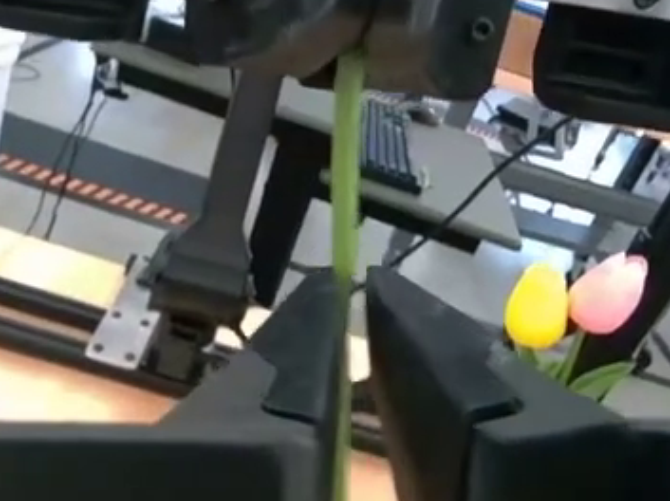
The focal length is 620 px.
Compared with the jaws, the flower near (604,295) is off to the right.
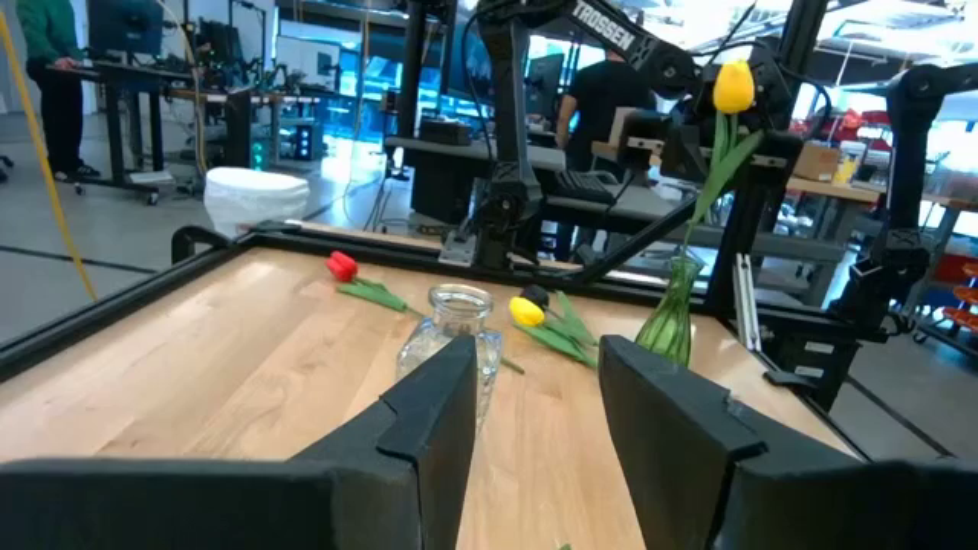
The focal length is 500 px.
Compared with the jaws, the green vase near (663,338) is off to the right.
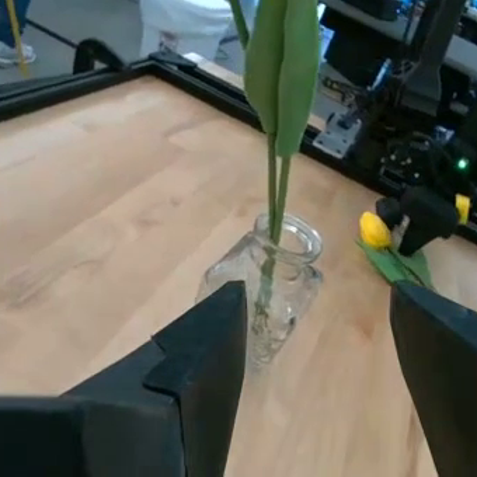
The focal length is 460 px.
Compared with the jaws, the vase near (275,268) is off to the left.
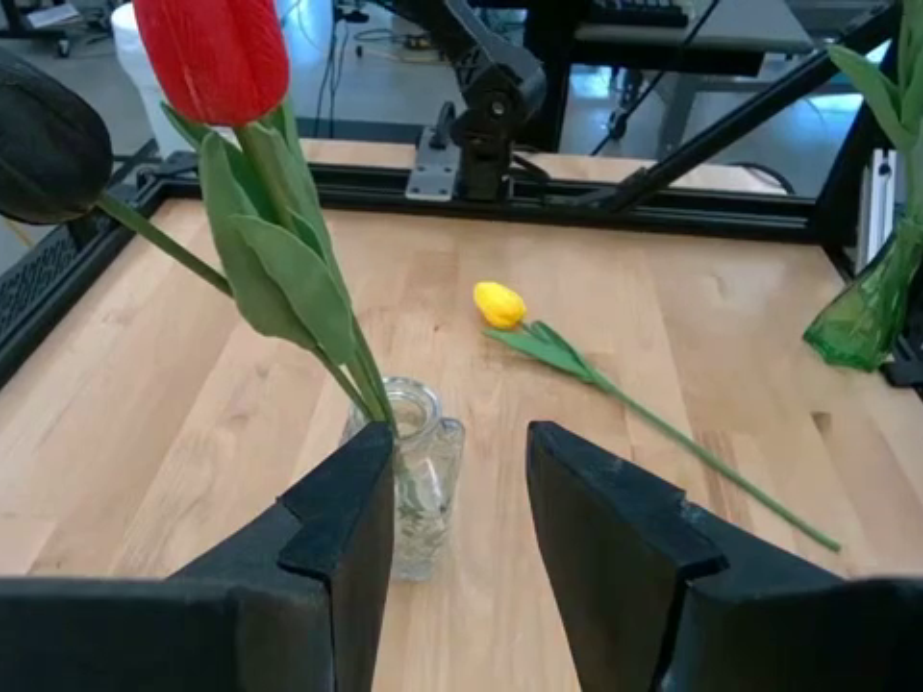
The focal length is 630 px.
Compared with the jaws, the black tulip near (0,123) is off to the left.
